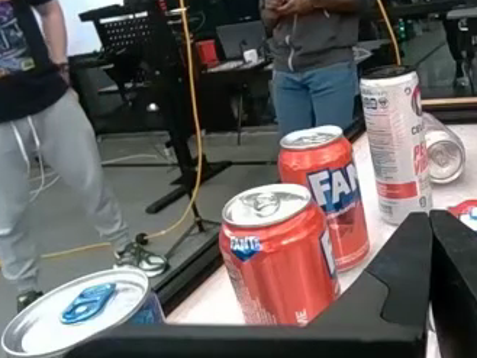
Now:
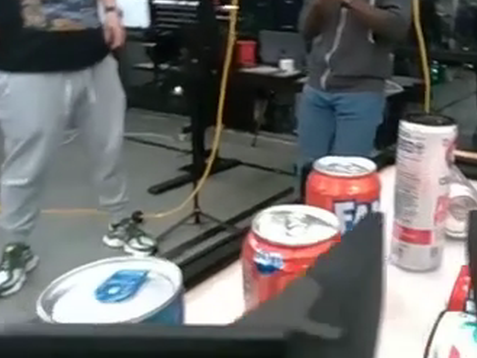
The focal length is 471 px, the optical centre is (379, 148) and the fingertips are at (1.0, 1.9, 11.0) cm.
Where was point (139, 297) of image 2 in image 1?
[108, 310]
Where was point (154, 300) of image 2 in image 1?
[123, 309]
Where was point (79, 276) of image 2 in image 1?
[45, 303]
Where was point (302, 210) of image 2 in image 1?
[270, 189]
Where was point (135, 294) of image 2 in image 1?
[104, 308]
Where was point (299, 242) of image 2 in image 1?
[272, 221]
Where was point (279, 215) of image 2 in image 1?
[247, 199]
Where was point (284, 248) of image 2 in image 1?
[258, 229]
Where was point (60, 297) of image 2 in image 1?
[27, 330]
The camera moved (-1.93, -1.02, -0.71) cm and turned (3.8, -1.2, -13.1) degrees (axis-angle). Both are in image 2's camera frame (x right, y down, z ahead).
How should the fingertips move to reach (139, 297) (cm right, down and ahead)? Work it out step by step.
Match in image 1: (108, 310)
Lens distortion: small
Corrected for the turn = (108, 310) rotated by (-3.8, 1.2, 13.1) degrees = (82, 277)
Parallax in x = 82 - 139 = -57 px
Pixels from centre = 82 - 379 = -297 px
Depth = (focal length · move right - pixels from centre · move ahead) / parallax = (471 · (-1.93) - (-297) · (-0.71)) / (-57) = (-909.03 - 210.87) / (-57) = -1119.9 / (-57) = 19.6 cm
Right of the camera ≈ -10.1 cm
Down from the camera ≈ 6.3 cm
From the fingertips = (right, down, depth) - fingertips = (-10.1, 6.3, 19.6) - (1.0, 1.9, 11.0) = (-11.1, 4.4, 8.6) cm
Would closing now pinch that exact spot? no
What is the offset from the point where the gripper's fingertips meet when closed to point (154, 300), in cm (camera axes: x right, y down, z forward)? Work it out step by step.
Match in image 1: (123, 309)
Lens distortion: small
Corrected for the turn = (123, 309) rotated by (-3.8, 1.2, 13.1) degrees = (97, 280)
Parallax in x = 97 - 154 = -57 px
Pixels from centre = 97 - 379 = -282 px
Depth = (focal length · move right - pixels from centre · move ahead) / parallax = (471 · (-1.93) - (-282) · (-0.71)) / (-57) = (-909.03 - 200.22) / (-57) = -1109.25 / (-57) = 19.5 cm
Right of the camera = (x - centre x) · depth / focal length = (154 - 379) · 19.5 / 471 = -9.3 cm
Down from the camera = (y - centre y) · depth / focal length = (300 - 148) · 19.5 / 471 = 6.3 cm
From the fingertips = (right, down, depth) - fingertips = (-9.3, 6.3, 19.5) - (1.0, 1.9, 11.0) = (-10.3, 4.4, 8.5) cm
Would closing now pinch that exact spot? no
